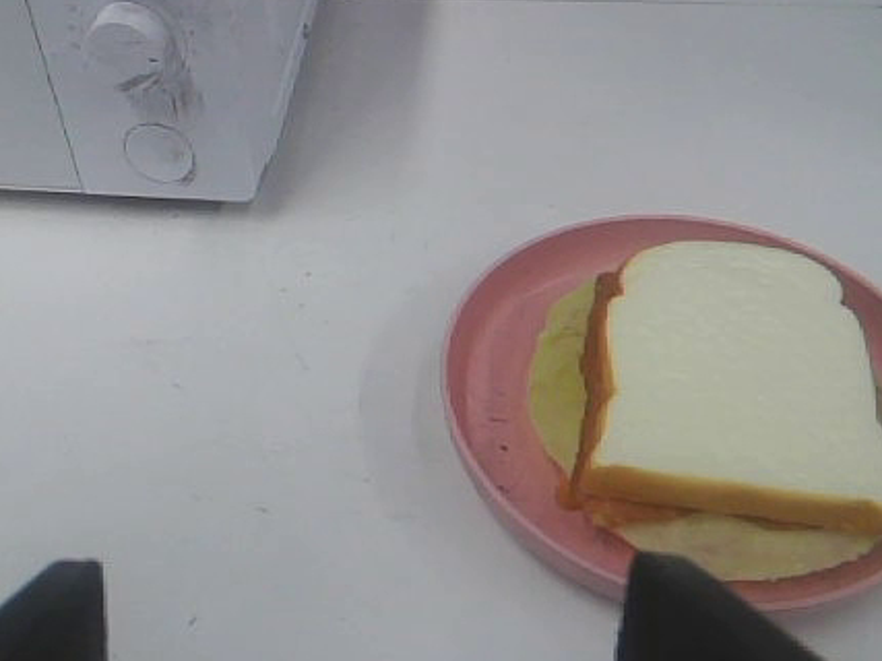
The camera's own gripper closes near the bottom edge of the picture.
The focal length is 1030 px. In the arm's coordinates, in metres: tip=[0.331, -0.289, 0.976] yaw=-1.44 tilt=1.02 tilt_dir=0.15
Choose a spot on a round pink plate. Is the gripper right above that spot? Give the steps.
Round pink plate: at (490, 372)
Going straight down, the gripper lands: below the image
Offset right in the image: about 0.058 m
Offset up in the image: about 0.227 m
Image right, in the arm's axes = (cos(yaw), sin(yaw)) = (cos(-1.44), sin(-1.44)) = (0.130, -0.991)
Image up, in the arm's axes = (-sin(yaw), cos(yaw)) = (0.991, 0.130)
Move = offset right * image right + offset up * image up = 0.058 * (0.130, -0.991) + 0.227 * (0.991, 0.130) = (0.232, -0.028) m
Target = tip + move = (0.331, -0.289) + (0.232, -0.028) = (0.563, -0.317) m
Length of the move = sqrt(0.232^2 + (-0.028)^2) = 0.234 m
Lined up (within 0.02 m)? 0.234 >= 0.02, so no
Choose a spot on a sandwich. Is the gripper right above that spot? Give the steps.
Sandwich: at (738, 393)
Going straight down, the gripper lands: below the image
Offset right in the image: about 0.144 m
Offset up in the image: about 0.182 m
Image right, in the arm's axes = (cos(yaw), sin(yaw)) = (cos(-1.44), sin(-1.44)) = (0.130, -0.991)
Image up, in the arm's axes = (-sin(yaw), cos(yaw)) = (0.991, 0.130)
Move = offset right * image right + offset up * image up = 0.144 * (0.130, -0.991) + 0.182 * (0.991, 0.130) = (0.199, -0.119) m
Target = tip + move = (0.331, -0.289) + (0.199, -0.119) = (0.530, -0.408) m
Length of the move = sqrt(0.199^2 + (-0.119)^2) = 0.232 m
Lined up (within 0.02 m)? 0.232 >= 0.02, so no
